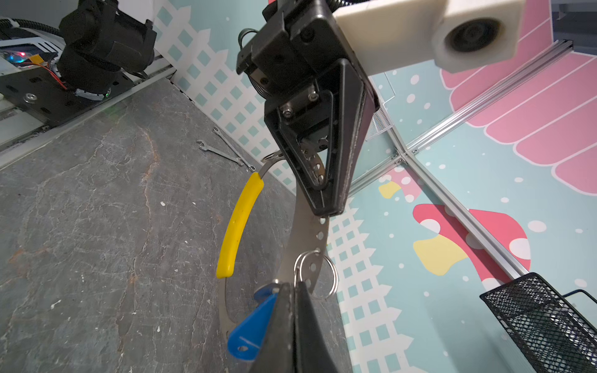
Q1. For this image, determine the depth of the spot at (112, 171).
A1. 0.315 metres.

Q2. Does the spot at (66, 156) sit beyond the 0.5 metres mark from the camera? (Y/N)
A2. N.

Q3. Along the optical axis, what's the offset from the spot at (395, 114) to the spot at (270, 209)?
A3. -0.128 metres.

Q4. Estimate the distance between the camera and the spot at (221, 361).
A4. 0.292 metres.

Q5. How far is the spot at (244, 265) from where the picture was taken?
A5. 0.421 metres.

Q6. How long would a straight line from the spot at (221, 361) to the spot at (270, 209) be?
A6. 0.361 metres.

